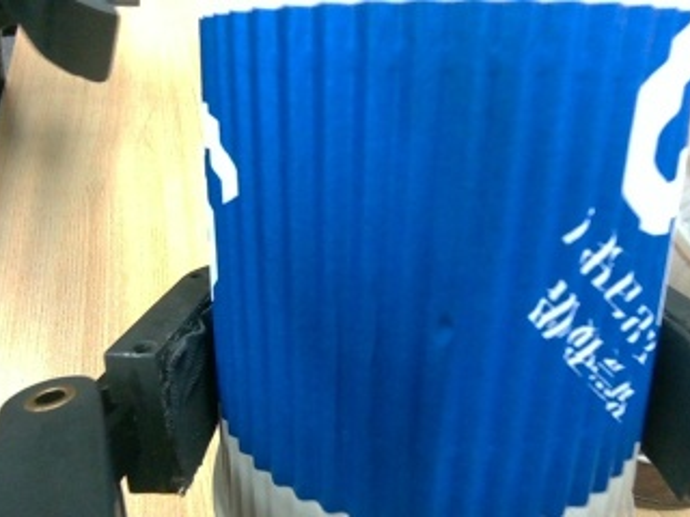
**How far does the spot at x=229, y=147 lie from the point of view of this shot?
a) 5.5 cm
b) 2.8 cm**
a

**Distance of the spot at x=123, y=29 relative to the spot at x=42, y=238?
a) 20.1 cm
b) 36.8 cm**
a

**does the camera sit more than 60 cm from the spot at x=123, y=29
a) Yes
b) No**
b

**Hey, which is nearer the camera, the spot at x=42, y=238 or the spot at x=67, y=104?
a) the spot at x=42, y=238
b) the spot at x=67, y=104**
a

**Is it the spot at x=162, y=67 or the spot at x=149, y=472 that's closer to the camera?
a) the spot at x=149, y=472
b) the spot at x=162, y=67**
a

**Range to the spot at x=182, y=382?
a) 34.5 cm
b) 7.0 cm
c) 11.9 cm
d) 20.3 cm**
b

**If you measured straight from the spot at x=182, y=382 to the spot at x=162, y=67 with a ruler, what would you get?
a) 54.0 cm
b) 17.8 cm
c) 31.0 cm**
c

